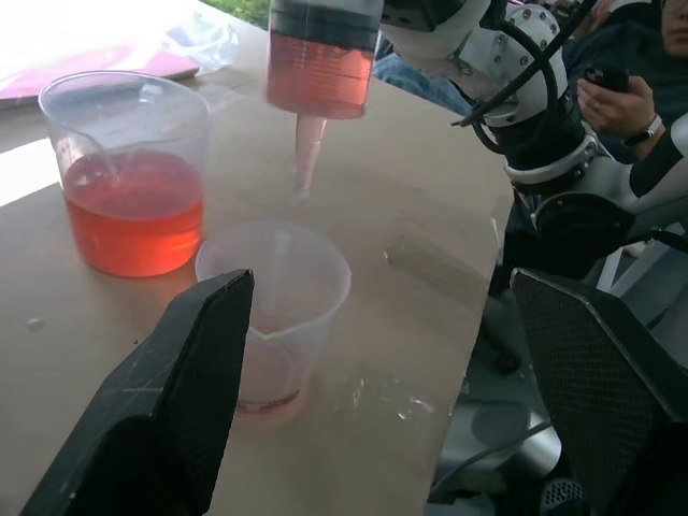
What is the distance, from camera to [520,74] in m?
0.281

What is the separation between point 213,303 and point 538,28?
0.310 metres

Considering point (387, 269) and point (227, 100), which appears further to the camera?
point (227, 100)

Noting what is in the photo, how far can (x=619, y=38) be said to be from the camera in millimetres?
943

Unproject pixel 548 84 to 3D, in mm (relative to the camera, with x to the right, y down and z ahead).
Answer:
(135, -120, 302)

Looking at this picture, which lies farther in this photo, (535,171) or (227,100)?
(227,100)

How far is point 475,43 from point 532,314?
0.236 m

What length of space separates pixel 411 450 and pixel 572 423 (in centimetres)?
19.2

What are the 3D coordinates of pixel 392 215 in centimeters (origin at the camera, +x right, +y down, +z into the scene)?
(3.7, -4.0, 43.3)

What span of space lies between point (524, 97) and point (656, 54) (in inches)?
34.46

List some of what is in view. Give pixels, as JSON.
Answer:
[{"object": "taller cup", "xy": [128, 167]}]

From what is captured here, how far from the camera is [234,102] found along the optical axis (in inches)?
20.19

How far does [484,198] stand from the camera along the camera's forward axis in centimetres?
51.0

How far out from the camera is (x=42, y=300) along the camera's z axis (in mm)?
254

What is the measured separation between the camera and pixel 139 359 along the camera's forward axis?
63mm

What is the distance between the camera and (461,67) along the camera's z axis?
283 mm

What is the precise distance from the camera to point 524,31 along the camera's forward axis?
0.943 ft
